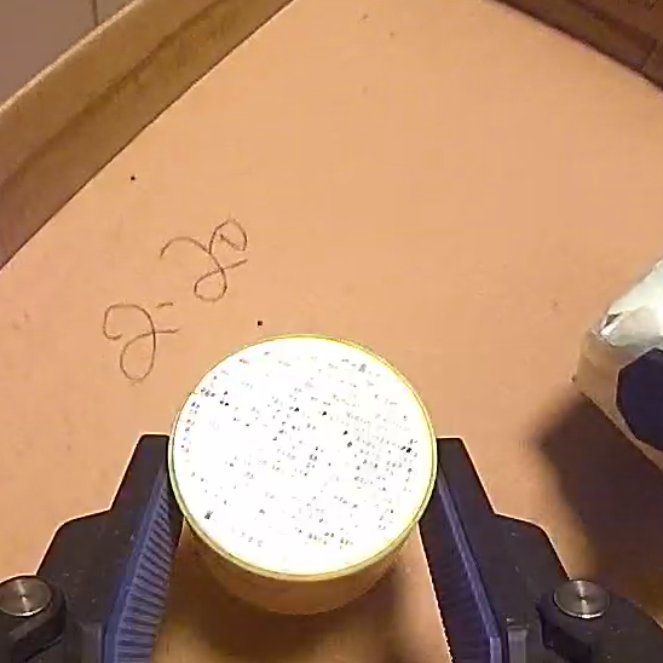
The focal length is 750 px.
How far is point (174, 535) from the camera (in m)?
0.110
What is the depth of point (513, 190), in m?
0.213
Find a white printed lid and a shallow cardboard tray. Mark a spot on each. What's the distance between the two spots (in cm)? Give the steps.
White printed lid: at (304, 453), depth ≈ 10.7 cm
Shallow cardboard tray: at (65, 124), depth ≈ 17.6 cm
Difference in the image plane ≈ 8.7 cm
Depth difference = 17.6 - 10.7 = 6.9 cm
Total distance = sqrt(difference in the image plane^2 + depth difference^2) = sqrt(8.7^2 + 6.9^2) = 11.1 cm
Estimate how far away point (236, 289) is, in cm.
18.0
